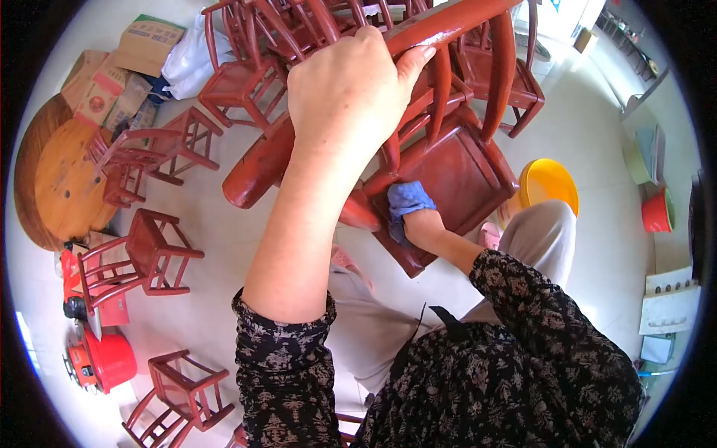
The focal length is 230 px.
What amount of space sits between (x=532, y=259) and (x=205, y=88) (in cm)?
140.6

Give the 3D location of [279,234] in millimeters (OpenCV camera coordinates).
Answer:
(-50, 5, 142)

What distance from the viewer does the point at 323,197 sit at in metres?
0.136

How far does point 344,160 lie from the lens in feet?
0.434

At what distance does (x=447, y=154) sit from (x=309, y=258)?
45.8 cm

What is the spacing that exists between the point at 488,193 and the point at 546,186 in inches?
11.10

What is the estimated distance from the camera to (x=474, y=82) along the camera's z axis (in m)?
0.585

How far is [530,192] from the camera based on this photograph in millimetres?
553

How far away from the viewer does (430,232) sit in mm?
423

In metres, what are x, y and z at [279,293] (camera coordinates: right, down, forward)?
(-0.055, 0.048, 0.151)

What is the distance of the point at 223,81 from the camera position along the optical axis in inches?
33.53

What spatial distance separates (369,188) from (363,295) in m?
0.238

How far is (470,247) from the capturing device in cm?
37.2

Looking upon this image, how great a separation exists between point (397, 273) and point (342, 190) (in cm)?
77.0

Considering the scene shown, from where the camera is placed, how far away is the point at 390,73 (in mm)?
123

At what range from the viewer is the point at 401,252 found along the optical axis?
544 mm

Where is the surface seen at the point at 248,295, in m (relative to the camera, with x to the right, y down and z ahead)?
(-0.087, 0.056, 0.165)
